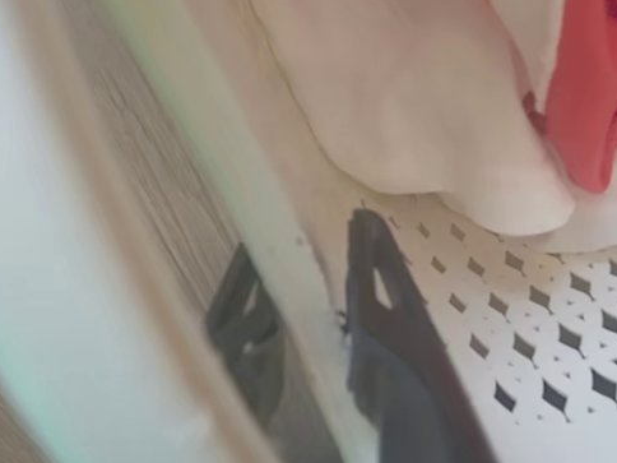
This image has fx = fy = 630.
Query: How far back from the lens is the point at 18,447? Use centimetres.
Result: 36
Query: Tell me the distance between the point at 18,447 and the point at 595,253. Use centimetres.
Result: 32
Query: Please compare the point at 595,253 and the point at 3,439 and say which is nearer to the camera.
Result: point at 595,253
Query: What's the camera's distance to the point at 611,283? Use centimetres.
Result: 16
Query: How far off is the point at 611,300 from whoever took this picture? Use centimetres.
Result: 16
